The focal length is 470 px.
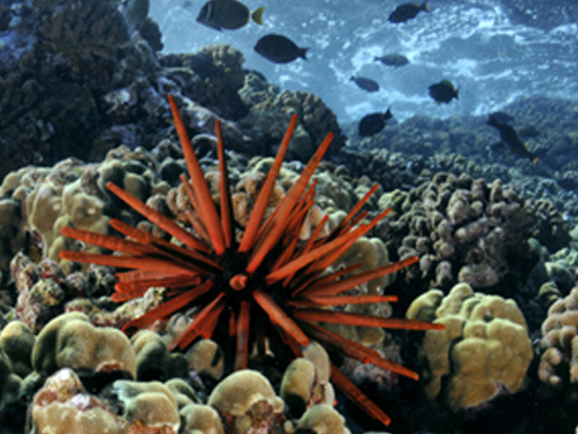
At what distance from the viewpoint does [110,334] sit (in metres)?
1.35

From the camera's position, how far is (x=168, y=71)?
7.88 metres

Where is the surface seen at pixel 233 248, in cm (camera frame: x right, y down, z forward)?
(-21, 12, 177)

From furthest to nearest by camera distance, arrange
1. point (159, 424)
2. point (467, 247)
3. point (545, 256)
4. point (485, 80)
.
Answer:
point (485, 80) → point (545, 256) → point (467, 247) → point (159, 424)

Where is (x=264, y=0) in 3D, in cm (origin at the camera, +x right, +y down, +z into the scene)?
(-188, -1622, 3642)

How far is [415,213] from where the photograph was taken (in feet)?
15.2

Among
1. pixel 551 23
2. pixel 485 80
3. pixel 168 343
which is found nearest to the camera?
pixel 168 343

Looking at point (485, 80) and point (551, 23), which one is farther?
point (485, 80)

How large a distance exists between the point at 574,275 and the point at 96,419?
6104 millimetres

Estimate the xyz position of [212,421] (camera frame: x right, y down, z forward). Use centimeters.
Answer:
(-21, 56, 127)

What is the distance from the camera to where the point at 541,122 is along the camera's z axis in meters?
23.3

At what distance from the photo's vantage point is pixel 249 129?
24.6ft

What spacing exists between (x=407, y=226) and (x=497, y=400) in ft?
6.48

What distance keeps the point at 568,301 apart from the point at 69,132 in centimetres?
595

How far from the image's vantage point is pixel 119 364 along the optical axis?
1332mm

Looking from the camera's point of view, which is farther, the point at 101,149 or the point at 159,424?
the point at 101,149

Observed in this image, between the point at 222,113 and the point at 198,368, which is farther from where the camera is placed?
the point at 222,113

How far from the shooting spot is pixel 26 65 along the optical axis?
22.0ft

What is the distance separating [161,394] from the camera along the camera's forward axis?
116 centimetres

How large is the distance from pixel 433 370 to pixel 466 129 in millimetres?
22415

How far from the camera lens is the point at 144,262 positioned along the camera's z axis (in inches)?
59.5

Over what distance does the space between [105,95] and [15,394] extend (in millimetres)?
6018

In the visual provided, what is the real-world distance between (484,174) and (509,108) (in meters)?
21.3
